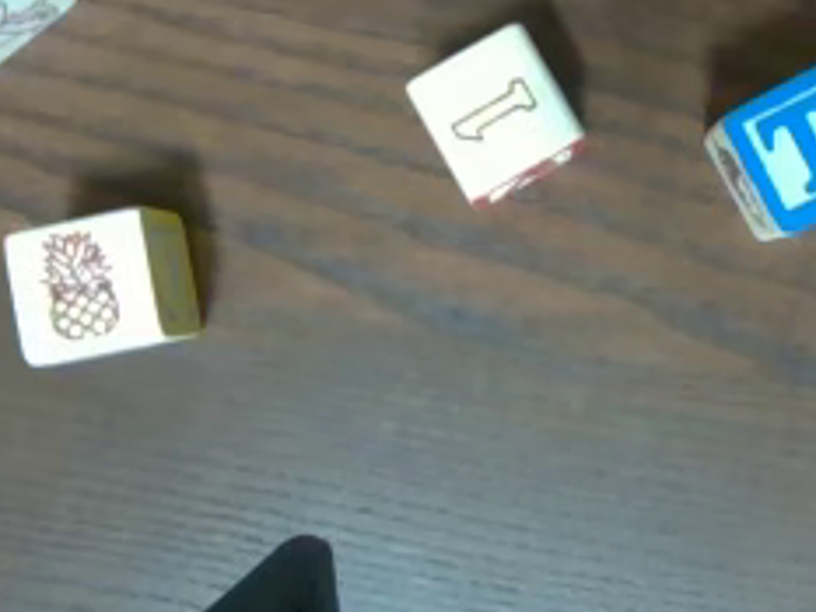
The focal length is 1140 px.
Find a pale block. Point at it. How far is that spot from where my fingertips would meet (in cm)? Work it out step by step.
Where the fingertips would meet: at (567, 607), depth ~ 9.5 cm
Pale block: at (99, 267), depth ~ 24.7 cm
Forward = object depth - fingertip depth = 24.7 - 9.5 = 15.2 cm
Right of the fingertips ~ -10.3 cm
Down from the fingertips ~ -2.0 cm
Distance = sqrt(forward**2 + right**2 + down**2) = sqrt(15.2**2 + (-10.3)**2 + (-2.0)**2) = 18.5 cm
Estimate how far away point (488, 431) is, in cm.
27.7
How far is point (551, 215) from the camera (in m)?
0.28
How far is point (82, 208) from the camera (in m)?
0.28
